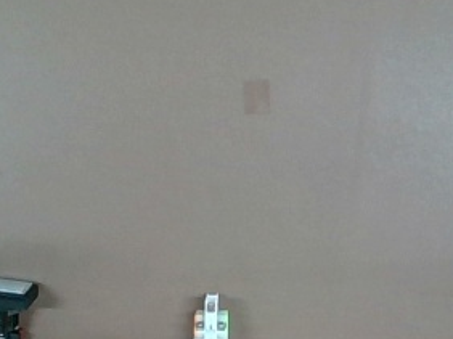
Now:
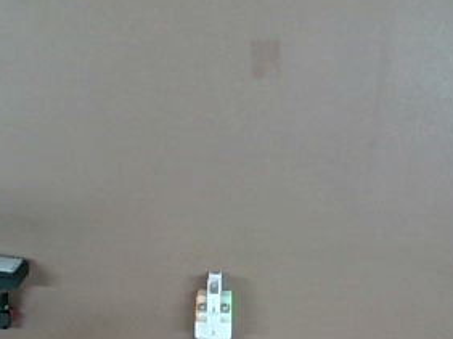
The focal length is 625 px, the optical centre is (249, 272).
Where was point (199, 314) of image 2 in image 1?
[198, 331]
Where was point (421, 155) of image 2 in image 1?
[401, 182]
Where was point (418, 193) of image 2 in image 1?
[399, 218]
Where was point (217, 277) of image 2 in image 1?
[214, 297]
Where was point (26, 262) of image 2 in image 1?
[36, 285]
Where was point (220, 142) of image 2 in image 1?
[216, 172]
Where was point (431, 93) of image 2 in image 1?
[408, 127]
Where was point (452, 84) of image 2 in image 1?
[427, 118]
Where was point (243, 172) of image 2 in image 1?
[237, 200]
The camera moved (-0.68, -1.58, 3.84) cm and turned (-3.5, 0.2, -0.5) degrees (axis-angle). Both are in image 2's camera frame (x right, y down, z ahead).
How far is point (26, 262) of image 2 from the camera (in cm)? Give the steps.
Same point in image 1: (36, 285)
Lens distortion: small
Without the rotation = (36, 285) rotated by (3.5, -0.2, 0.5) degrees = (33, 245)
Disparity in y = 245 − 262 = -17 px
Pixels from centre = 245 − 272 = -27 px
Depth = (focal length × move down − pixels from centre × move ahead) ÷ disparity = (625 × (-1.58) − (-27) × 3.84) ÷ (-17) = (-987.5 − (-103.68)) ÷ (-17) = -883.82 ÷ (-17) = 52.0 cm
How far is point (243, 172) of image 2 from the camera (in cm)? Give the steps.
Same point in image 1: (237, 200)
Lens distortion: small
Without the rotation = (237, 200) rotated by (3.5, -0.2, 0.5) degrees = (236, 161)
Disparity in y = 161 − 172 = -11 px
Pixels from centre = 161 − 272 = -111 px
Depth = (focal length × move down − pixels from centre × move ahead) ÷ disparity = (625 × (-1.58) − (-111) × 3.84) ÷ (-11) = (-987.5 − (-426.24)) ÷ (-11) = -561.26 ÷ (-11) = 51.0 cm
